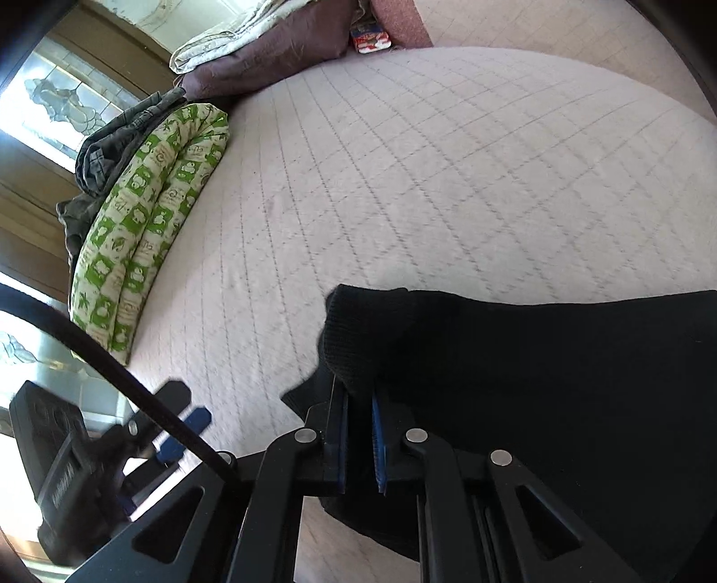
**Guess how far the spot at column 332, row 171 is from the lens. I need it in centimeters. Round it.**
22 centimeters.

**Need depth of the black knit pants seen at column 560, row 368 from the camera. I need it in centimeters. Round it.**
9 centimeters.

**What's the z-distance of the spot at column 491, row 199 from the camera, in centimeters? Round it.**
15 centimeters.

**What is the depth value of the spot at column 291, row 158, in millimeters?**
262 millimeters.

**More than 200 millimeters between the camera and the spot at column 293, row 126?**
Yes.

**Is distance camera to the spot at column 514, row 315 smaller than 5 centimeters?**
No.

